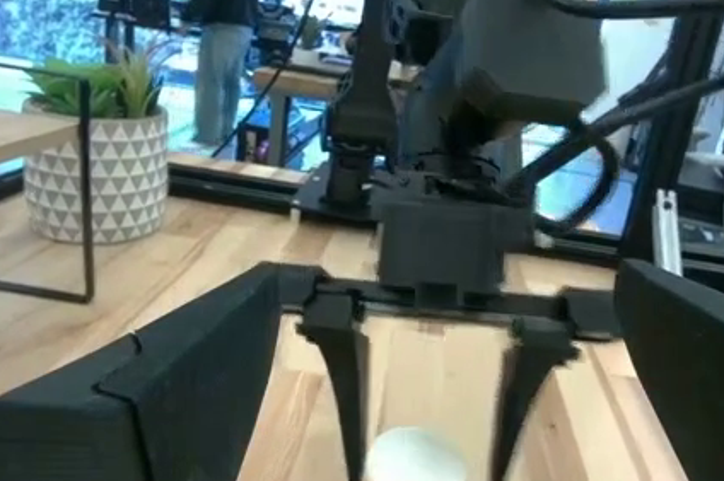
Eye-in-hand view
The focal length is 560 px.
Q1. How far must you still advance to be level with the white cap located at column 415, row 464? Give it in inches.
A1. Roughly 3.6 inches.

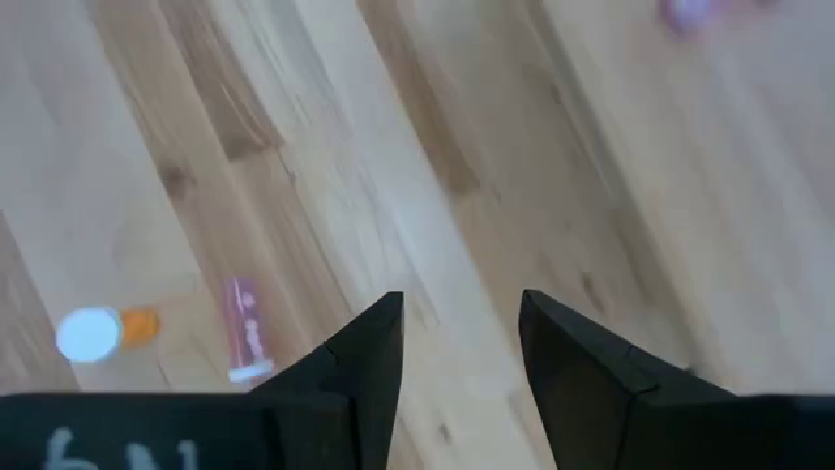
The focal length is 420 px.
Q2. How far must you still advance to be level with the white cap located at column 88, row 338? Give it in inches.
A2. Roughly 2.9 inches.

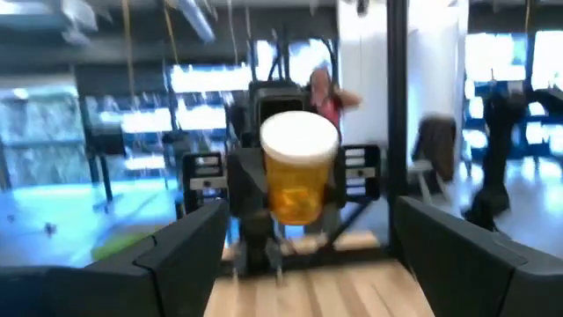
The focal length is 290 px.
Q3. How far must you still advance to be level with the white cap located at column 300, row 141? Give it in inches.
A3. Roughly 2.1 inches.

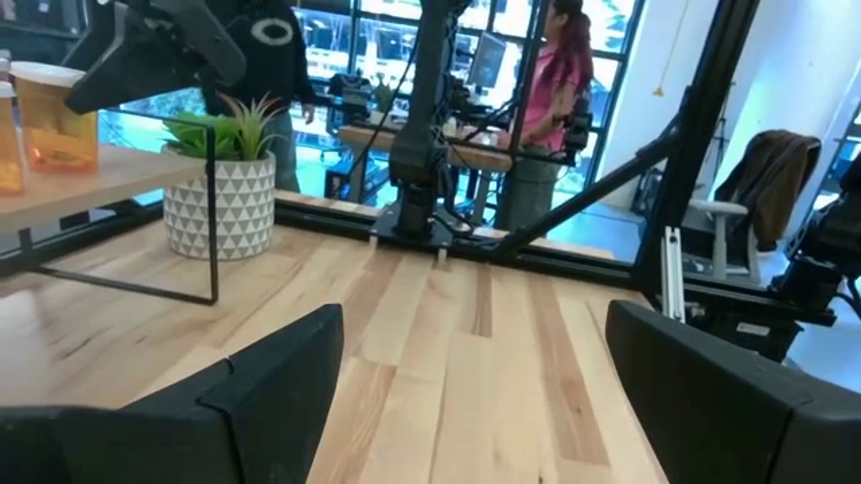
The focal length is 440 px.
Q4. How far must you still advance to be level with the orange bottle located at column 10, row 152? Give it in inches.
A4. Roughly 5.9 inches.

